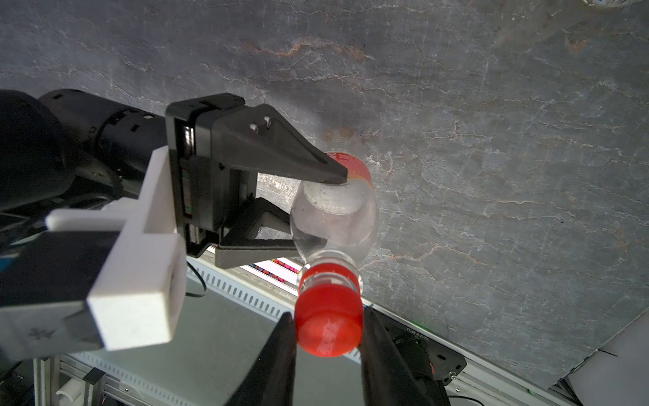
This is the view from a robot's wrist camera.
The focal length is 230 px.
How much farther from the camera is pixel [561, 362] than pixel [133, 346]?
11.5 in.
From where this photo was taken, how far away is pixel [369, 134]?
12.0 in.
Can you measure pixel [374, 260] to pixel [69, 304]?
13.2 in.
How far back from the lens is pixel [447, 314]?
14.7 in.
